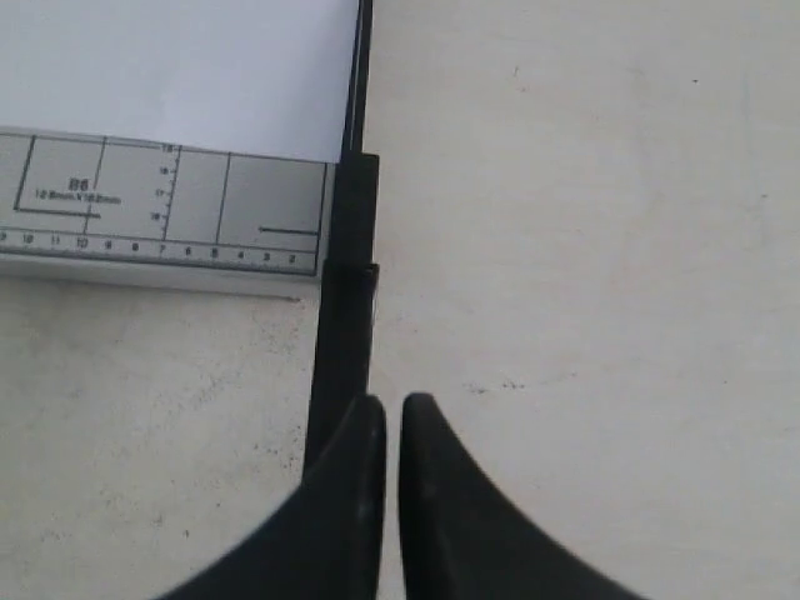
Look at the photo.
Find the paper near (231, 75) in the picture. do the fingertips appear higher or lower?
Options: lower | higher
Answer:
lower
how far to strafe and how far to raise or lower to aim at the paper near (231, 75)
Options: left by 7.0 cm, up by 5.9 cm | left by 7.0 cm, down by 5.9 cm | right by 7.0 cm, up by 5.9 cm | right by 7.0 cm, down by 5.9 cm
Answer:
left by 7.0 cm, up by 5.9 cm
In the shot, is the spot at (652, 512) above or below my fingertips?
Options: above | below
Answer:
below
